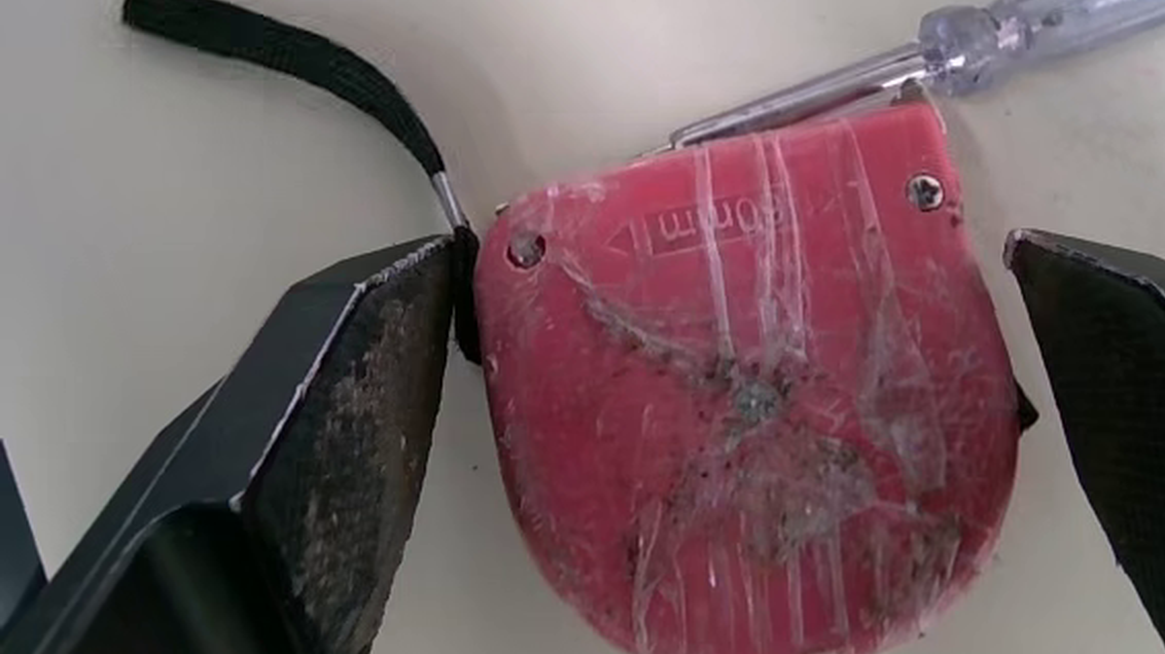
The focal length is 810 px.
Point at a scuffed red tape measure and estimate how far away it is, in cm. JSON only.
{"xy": [750, 418], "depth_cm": 8.3}
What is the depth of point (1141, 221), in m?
0.111
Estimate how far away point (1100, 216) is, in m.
0.111
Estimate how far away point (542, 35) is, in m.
0.115
